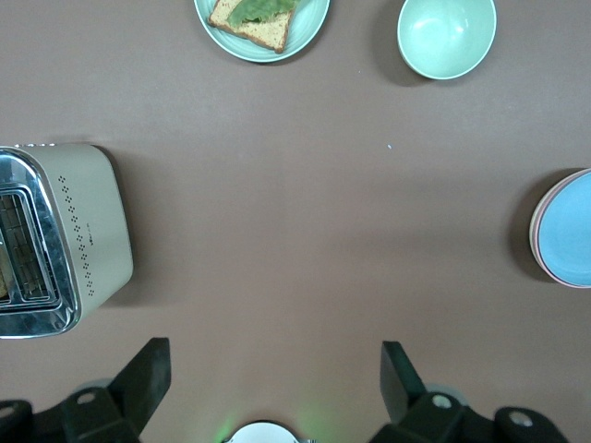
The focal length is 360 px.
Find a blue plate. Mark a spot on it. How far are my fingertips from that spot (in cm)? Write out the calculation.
Where the fingertips would meet: at (275, 360), depth ≈ 16.4 cm
Blue plate: at (560, 221), depth ≈ 57.2 cm
Forward = object depth − fingertip depth = 57.2 − 16.4 = 40.8 cm
Right of the fingertips ≈ 43.4 cm
Down from the fingertips ≈ -6.8 cm
Total distance = √(forward² + right² + down²) = √(40.8² + 43.4² + (-6.8)²) = 60.0 cm
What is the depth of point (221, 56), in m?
0.553
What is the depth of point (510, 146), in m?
0.578
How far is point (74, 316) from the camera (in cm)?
47.6
